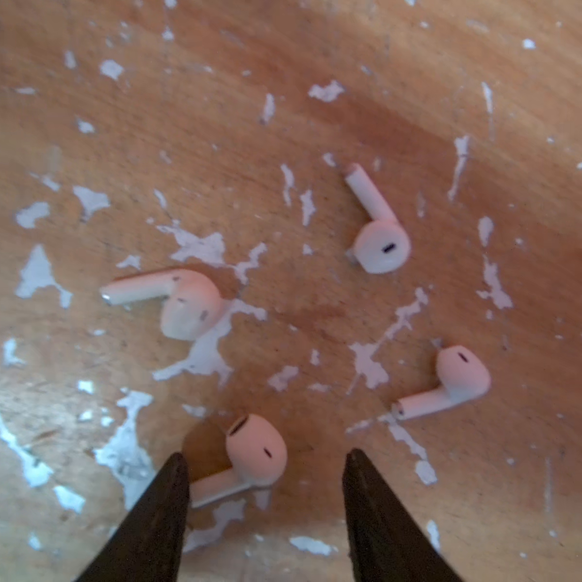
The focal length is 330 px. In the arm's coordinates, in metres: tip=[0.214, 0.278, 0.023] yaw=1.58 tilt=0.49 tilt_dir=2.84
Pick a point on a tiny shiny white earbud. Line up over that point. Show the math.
Tiny shiny white earbud: pixel (255, 445)
Going straight down, the gripper lands at: (264, 464)
Offset right in the image ~ -0.003 m
Offset up in the image ~ 0.005 m
Image right, in the arm's axes = (cos(yaw), sin(yaw)) = (cos(1.58), sin(1.58)) = (-0.009, 1.000)
Image up, in the arm's axes = (-sin(yaw), cos(yaw)) = (-1.000, -0.009)
Move = offset right * image right + offset up * image up = -0.003 * (-0.009, 1.000) + 0.005 * (-1.000, -0.009) = (-0.005, -0.003) m
Goal = tip + move = (0.214, 0.278) + (-0.005, -0.003) = (0.209, 0.275) m
Length of the move = sqrt((-0.005)**2 + (-0.003)**2) = 0.006 m
Lined up before the move (within 0.02 m)? 0.006 < 0.02, so yes
